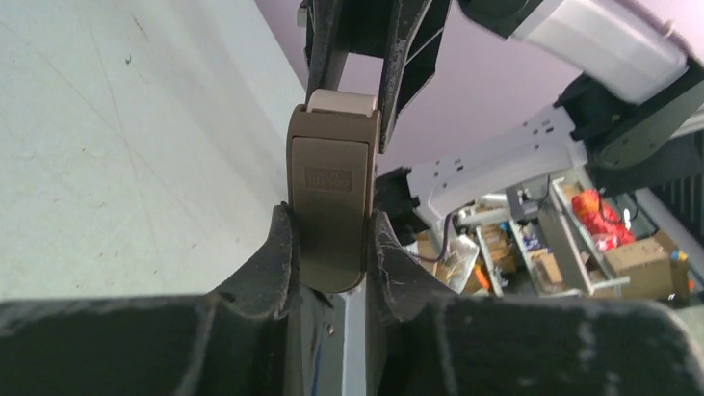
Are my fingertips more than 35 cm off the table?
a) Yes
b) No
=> b) No
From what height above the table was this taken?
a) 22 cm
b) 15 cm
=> a) 22 cm
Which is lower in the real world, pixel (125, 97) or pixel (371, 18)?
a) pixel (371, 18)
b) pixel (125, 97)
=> b) pixel (125, 97)
